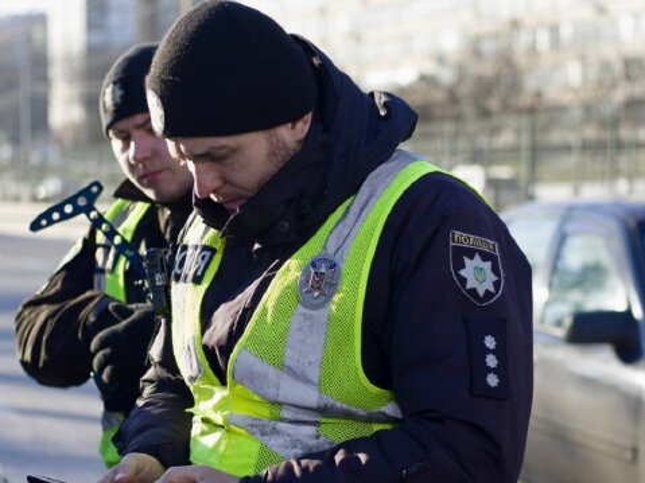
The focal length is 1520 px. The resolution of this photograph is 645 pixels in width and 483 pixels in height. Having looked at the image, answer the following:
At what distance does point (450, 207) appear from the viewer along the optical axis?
243 centimetres

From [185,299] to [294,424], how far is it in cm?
38

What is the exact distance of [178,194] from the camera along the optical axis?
367 cm

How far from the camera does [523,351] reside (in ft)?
7.87

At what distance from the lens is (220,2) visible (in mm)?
2564

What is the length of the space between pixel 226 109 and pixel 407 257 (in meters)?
0.38

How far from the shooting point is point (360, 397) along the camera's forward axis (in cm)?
242

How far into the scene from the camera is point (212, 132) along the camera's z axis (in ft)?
8.14

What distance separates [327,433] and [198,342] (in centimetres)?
32

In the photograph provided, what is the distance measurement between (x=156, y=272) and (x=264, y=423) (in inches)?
24.9

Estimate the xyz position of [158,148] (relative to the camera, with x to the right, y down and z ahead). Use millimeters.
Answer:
(-400, -226, 3707)

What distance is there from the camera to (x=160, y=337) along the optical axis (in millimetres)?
2945

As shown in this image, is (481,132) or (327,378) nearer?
(327,378)

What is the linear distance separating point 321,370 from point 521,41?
7445cm

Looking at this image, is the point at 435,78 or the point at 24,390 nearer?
the point at 24,390

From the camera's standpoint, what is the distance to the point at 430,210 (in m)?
2.43

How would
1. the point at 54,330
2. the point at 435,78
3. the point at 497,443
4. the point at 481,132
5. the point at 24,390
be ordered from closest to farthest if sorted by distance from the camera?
the point at 497,443 < the point at 54,330 < the point at 24,390 < the point at 481,132 < the point at 435,78

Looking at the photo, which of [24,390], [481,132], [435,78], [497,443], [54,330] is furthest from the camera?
[435,78]

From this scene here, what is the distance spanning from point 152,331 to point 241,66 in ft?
3.53

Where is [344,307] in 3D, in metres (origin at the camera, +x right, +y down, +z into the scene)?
(0.03, 0.10, 2.41)

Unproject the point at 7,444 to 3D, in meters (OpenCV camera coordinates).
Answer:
(-1.80, 1.16, 8.71)

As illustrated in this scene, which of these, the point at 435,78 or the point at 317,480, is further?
the point at 435,78

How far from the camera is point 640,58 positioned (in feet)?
219
